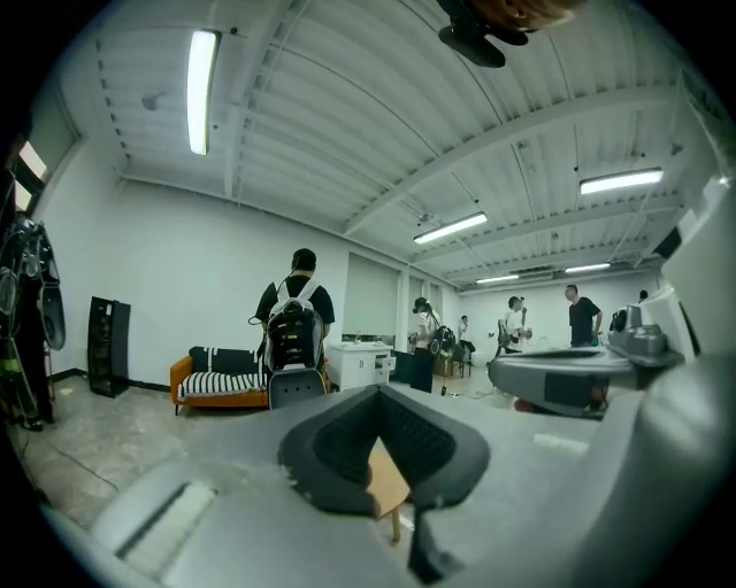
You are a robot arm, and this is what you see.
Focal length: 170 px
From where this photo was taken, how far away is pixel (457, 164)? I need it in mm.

about 1307 millimeters

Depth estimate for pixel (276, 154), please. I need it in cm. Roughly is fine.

about 143 centimeters

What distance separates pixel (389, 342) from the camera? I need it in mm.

about 3757 millimeters

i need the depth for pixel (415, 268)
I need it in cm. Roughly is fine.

about 441 centimeters

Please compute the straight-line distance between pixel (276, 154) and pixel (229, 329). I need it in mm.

about 2151 millimeters

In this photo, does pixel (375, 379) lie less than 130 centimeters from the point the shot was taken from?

no

